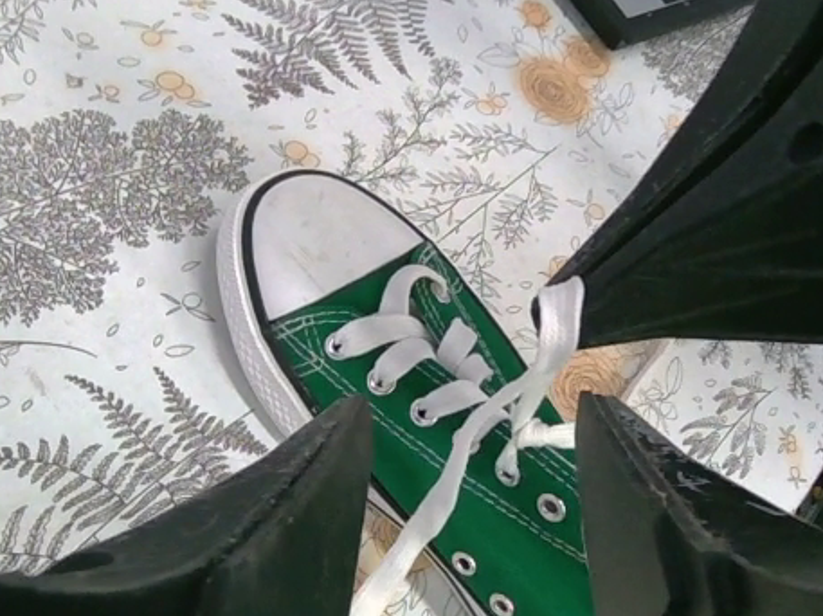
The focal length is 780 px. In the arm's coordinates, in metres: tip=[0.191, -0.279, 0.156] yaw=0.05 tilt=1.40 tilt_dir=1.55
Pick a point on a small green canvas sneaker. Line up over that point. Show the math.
Small green canvas sneaker: pixel (361, 319)
Spot straight below the gripper: (317, 561)
Error right in the image ≈ -0.003 m
Error up in the image ≈ 0.068 m
Image right, in the arm's axes = (cos(yaw), sin(yaw)) = (cos(0.05), sin(0.05)) = (0.999, 0.050)
Image up, in the arm's axes = (-sin(yaw), cos(yaw)) = (-0.050, 0.999)
Move = error right × image right + error up × image up = -0.003 × (0.999, 0.050) + 0.068 × (-0.050, 0.999) = (-0.006, 0.068) m
Target = tip + move = (0.191, -0.279) + (-0.006, 0.068) = (0.185, -0.211) m
Distance to move = √((-0.006)² + 0.068²) = 0.068 m
Lined up to begin with (within 0.02 m)? 0.068 ≥ 0.02, so no
